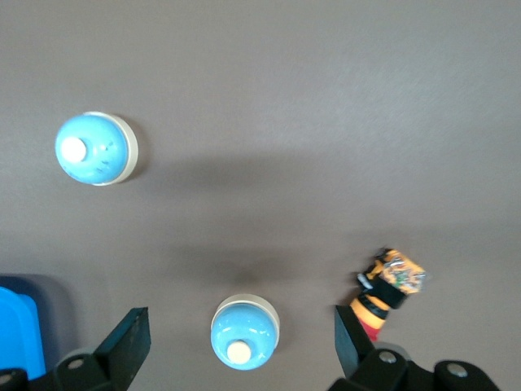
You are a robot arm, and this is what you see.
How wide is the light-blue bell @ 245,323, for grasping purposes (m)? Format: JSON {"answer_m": 0.06}
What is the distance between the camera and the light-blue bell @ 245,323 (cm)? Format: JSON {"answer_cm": 27}
